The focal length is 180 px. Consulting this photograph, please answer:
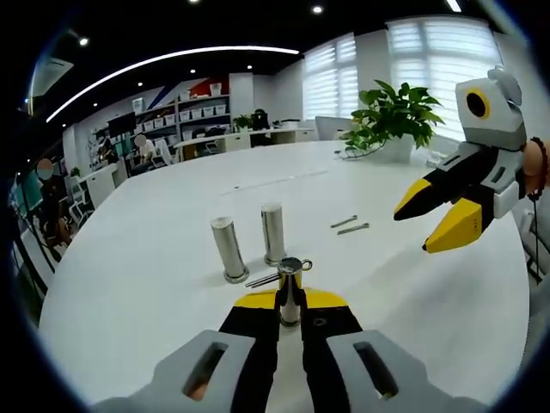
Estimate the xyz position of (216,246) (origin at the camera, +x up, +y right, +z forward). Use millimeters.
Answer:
(-48, -89, 217)

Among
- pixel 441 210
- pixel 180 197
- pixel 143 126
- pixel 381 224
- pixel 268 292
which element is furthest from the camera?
pixel 143 126

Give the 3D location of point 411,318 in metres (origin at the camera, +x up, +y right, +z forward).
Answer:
(-0.097, 0.110, 0.109)

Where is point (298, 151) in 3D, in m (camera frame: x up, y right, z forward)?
(0.268, 0.059, 0.812)

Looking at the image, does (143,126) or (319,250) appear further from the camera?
(143,126)

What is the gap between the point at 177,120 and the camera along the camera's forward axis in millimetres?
3884

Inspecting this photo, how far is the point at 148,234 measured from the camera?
0.237 m

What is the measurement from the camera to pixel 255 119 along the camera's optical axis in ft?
10.899

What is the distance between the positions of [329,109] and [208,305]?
153.56 inches

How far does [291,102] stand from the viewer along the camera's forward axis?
4428 mm

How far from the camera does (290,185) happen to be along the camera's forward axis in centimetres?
40.2

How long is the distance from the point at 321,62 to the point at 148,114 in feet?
15.418

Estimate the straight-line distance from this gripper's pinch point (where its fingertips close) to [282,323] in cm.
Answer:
3.4

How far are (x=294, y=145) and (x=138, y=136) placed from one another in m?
4.811

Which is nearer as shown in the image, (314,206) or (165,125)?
(314,206)

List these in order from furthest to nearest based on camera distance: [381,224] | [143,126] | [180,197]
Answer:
1. [143,126]
2. [180,197]
3. [381,224]

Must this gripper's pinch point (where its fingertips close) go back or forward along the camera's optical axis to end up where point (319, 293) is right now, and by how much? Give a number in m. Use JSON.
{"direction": "back", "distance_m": 0.022}

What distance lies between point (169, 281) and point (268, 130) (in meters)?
3.340

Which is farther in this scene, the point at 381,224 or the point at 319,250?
the point at 381,224

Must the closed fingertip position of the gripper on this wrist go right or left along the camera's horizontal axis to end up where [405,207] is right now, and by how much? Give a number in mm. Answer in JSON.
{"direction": "right", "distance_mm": 99}

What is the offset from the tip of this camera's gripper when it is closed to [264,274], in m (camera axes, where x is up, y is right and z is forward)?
(-0.009, -0.025, 0.060)

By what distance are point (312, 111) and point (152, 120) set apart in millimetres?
4333

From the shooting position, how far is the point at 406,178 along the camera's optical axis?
452 mm

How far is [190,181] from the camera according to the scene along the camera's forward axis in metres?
0.472

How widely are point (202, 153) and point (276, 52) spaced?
11.150ft

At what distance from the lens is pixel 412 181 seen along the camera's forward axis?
424 millimetres

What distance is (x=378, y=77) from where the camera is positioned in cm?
194.4
